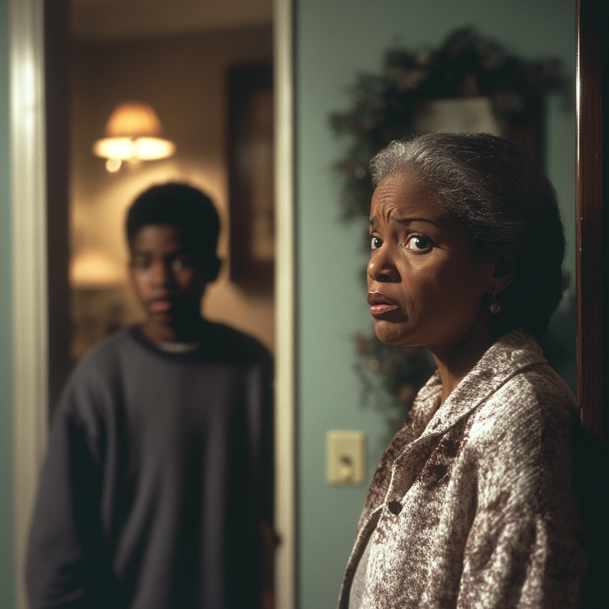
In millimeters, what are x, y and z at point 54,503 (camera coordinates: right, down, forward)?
(-581, 462, 1220)

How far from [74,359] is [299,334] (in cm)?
57

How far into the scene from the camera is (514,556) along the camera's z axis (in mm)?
515

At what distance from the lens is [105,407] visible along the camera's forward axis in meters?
1.20

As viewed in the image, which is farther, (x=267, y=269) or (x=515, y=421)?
(x=267, y=269)

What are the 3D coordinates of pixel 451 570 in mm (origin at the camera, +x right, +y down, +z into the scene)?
(160, 288, 570)

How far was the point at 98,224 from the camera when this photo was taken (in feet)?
4.00

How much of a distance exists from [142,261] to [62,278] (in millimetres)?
249

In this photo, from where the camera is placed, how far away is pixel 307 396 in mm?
1170

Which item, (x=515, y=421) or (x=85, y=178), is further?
(x=85, y=178)

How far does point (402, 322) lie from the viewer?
26.2 inches

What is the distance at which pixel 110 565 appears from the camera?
118 cm

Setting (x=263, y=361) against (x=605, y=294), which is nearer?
(x=605, y=294)

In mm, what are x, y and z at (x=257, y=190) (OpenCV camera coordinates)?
(-103, -251, 1153)

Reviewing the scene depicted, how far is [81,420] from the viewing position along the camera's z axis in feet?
4.02

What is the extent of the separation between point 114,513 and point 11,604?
0.42 m

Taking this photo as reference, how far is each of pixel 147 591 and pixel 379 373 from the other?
2.31 ft

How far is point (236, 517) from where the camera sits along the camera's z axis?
3.84ft

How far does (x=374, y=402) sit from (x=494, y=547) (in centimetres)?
62

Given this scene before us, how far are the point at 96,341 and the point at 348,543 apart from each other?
74cm

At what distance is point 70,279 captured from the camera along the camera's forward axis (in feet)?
4.17
